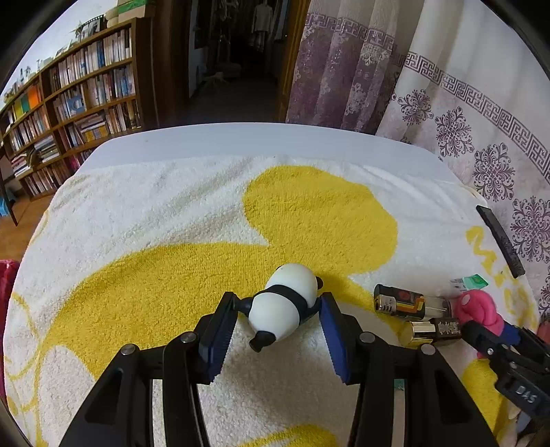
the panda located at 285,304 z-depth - 100 mm
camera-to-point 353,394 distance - 100 mm
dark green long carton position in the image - can't see any dark green long carton
